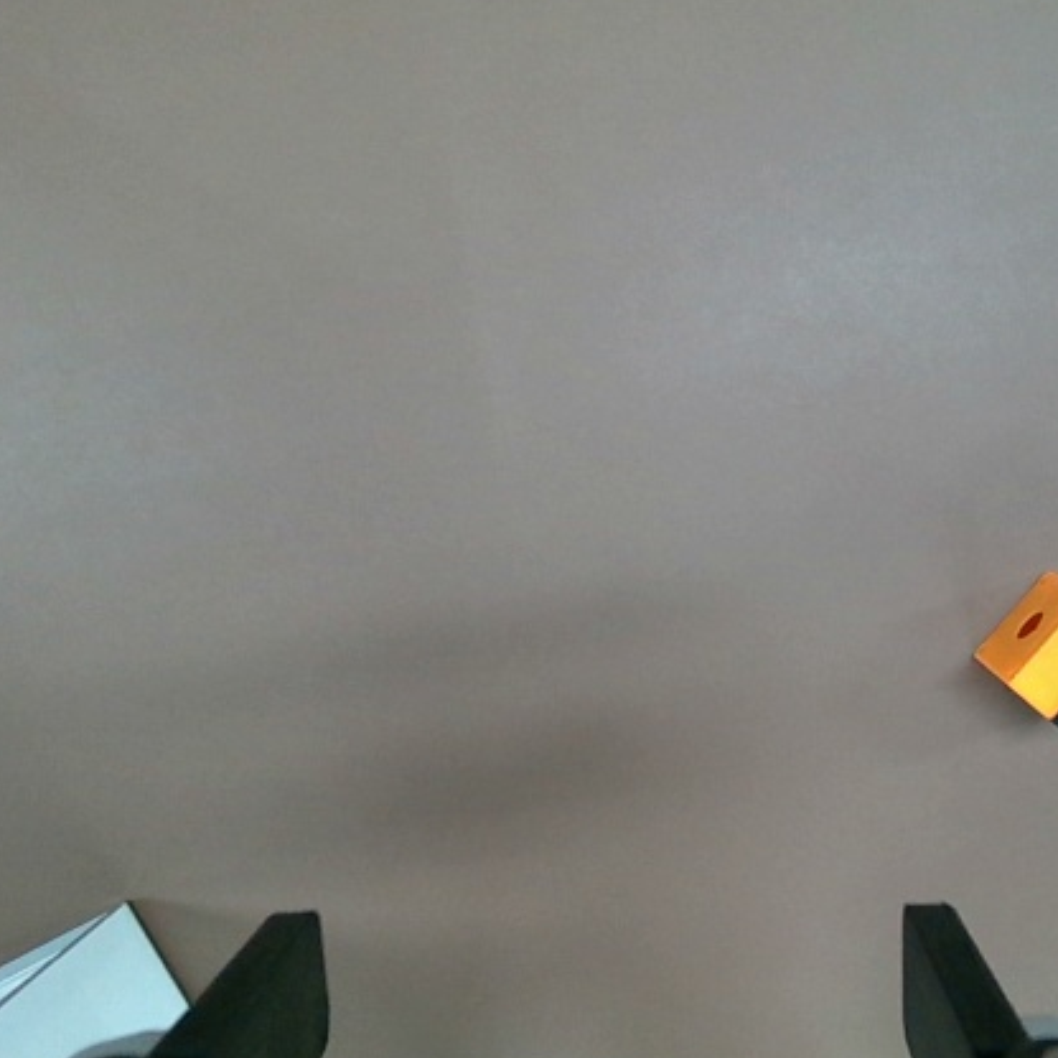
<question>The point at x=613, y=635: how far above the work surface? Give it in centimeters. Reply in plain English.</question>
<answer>Its height is 0.0 cm.</answer>
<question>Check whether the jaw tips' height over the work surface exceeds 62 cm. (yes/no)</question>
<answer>no</answer>
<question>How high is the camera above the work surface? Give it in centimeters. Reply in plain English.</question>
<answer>It's 61.7 cm up.</answer>
